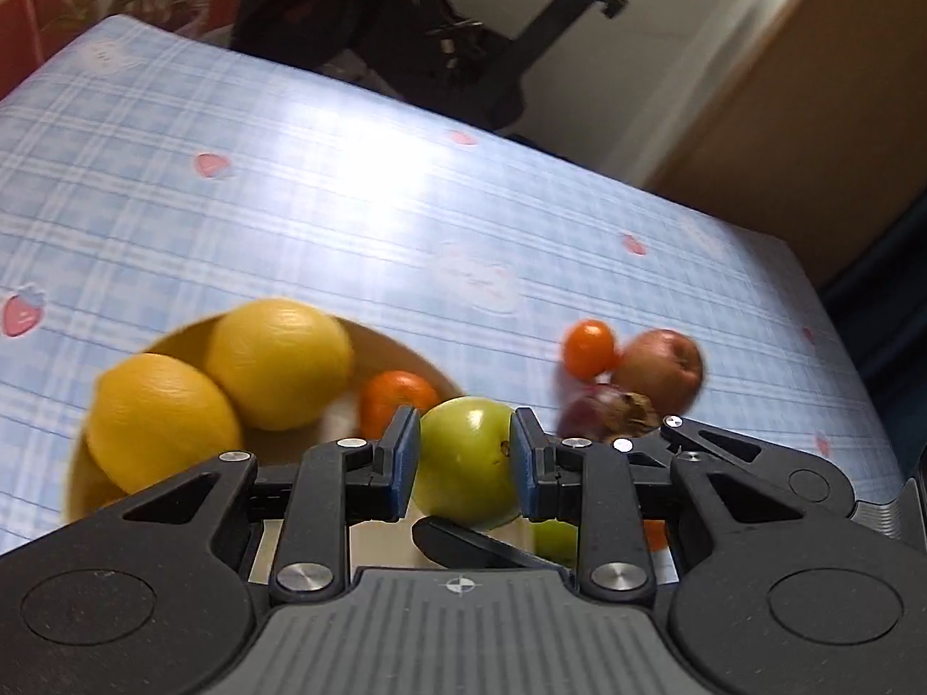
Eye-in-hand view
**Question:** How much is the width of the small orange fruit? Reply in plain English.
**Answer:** To grasp the small orange fruit, the gripper must open about 0.037m.

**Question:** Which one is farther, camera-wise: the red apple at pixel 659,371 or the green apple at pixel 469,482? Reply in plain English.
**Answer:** Between the green apple at pixel 469,482 and the red apple at pixel 659,371, the one that lies farther from the camera is the red apple.

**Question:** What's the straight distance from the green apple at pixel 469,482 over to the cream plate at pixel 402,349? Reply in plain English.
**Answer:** In the real scene, the green apple at pixel 469,482 and the cream plate are separated by 0.115m, point to point.

